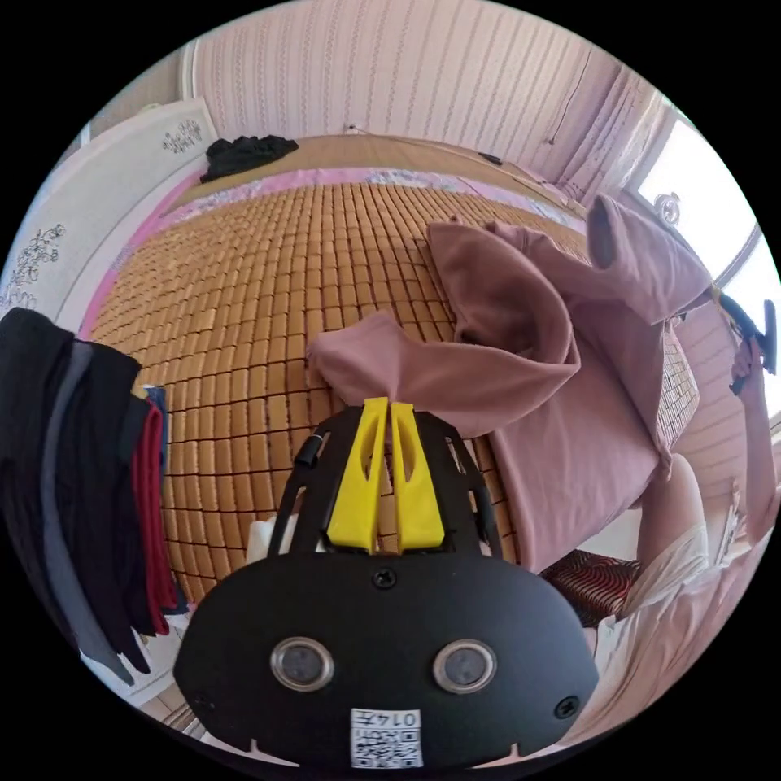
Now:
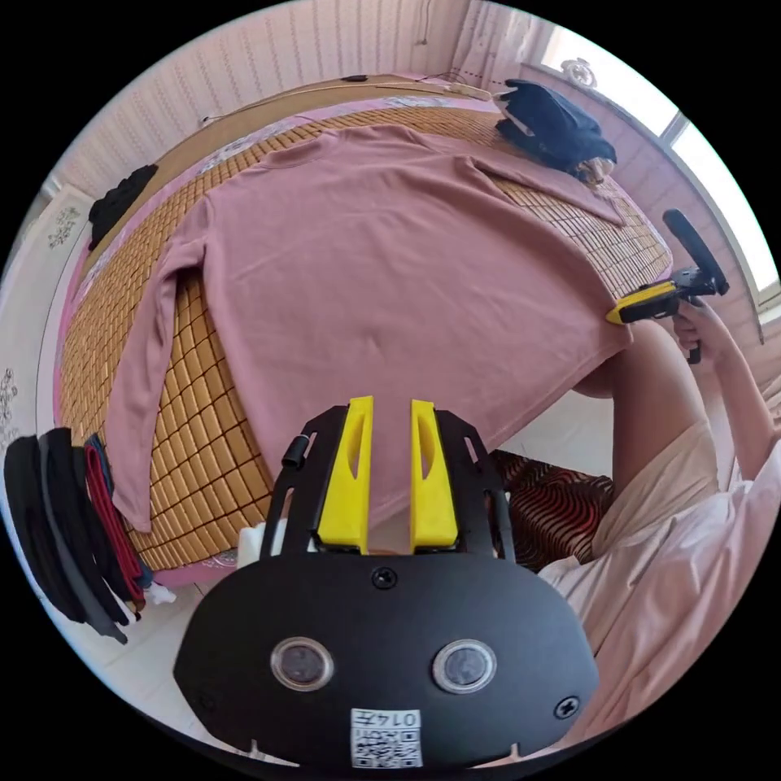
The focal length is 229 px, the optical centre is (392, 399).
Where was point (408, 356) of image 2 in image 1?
[579, 455]
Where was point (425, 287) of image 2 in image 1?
[588, 407]
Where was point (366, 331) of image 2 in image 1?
[560, 428]
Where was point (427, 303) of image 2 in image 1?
[589, 420]
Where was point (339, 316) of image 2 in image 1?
[546, 409]
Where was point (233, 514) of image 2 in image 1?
hidden
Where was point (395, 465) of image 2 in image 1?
[563, 530]
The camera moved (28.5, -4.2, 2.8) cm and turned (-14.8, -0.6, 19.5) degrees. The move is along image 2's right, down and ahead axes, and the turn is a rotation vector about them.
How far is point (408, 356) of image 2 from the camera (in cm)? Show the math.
In image 1: (579, 455)
Lens distortion: too large to triangulate
Depth ≈ 25.9 cm
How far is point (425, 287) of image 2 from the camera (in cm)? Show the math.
In image 1: (588, 407)
Lens distortion: too large to triangulate
Depth ≈ 27.0 cm
